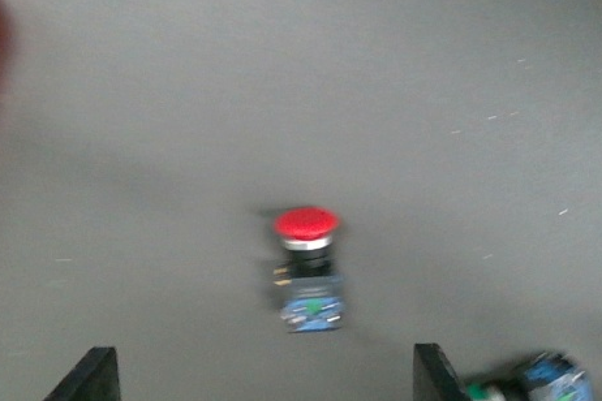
Query: Relative to the camera, where is the red-capped button? Axes are x forward, y left, z up; units are mm.
Result: (327, -8, -22)
